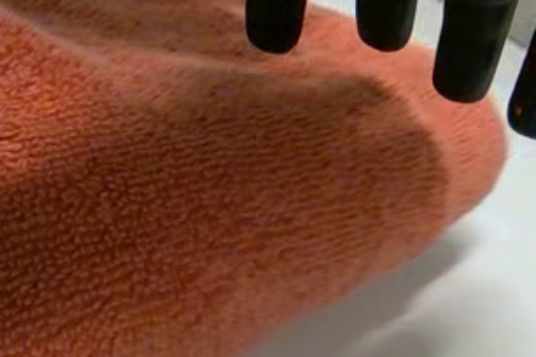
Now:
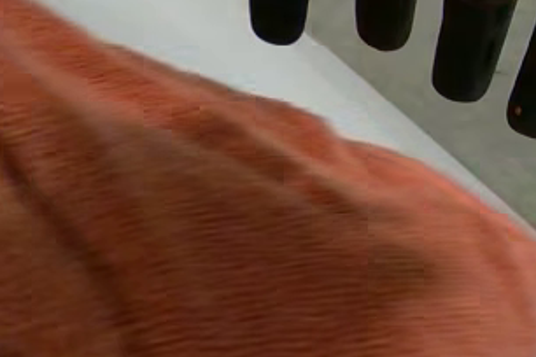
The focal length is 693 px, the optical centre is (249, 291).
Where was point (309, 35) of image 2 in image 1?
out of view
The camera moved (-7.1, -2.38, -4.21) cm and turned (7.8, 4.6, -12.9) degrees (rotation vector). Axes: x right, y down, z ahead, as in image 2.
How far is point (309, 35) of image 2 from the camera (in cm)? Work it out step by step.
Same point in image 1: out of view, so can't triangulate
Estimated depth ≈ 89.0 cm
